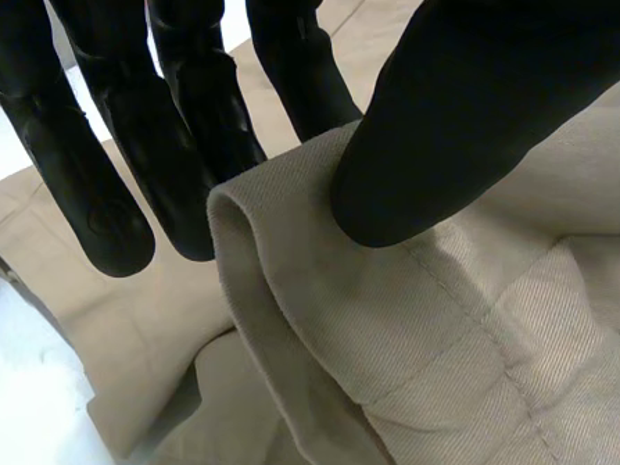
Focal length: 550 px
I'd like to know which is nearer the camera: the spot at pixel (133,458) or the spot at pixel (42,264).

The spot at pixel (133,458)

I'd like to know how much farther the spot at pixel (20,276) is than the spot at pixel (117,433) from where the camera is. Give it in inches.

3.4 inches

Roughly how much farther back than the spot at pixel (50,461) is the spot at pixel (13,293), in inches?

3.5 inches

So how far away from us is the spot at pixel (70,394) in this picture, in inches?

9.6 inches

